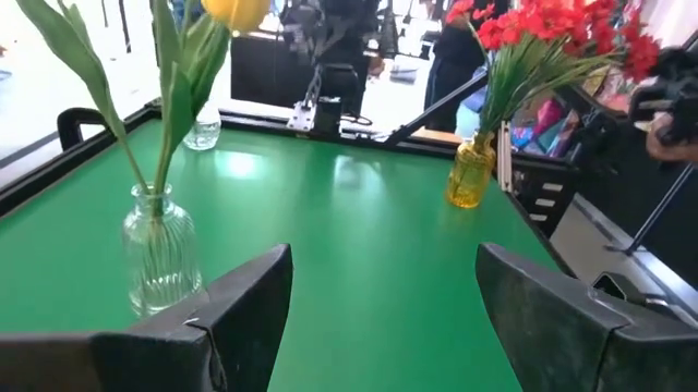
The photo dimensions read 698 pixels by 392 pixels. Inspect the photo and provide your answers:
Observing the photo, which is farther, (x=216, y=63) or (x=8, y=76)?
(x=8, y=76)

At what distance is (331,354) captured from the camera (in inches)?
13.00

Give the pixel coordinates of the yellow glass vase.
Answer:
(470, 173)

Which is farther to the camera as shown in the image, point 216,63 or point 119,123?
point 119,123

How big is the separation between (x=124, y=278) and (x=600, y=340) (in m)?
0.42

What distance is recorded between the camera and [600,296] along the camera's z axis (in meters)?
0.07

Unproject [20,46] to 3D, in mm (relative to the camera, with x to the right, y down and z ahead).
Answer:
(-3346, -1543, 3525)

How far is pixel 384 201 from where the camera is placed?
23.07 inches

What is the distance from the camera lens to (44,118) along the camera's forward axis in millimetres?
2386

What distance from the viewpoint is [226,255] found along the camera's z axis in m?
0.42

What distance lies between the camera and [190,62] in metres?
0.23

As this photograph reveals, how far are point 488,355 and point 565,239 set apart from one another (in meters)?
2.27

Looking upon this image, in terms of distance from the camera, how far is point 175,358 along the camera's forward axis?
0.157ft

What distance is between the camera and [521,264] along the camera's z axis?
8.6 centimetres

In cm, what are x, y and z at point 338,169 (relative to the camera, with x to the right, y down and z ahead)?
(-2.6, -5.6, 66.0)

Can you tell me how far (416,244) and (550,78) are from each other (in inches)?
12.22

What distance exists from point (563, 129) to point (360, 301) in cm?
289.6

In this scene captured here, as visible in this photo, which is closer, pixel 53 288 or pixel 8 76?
pixel 53 288
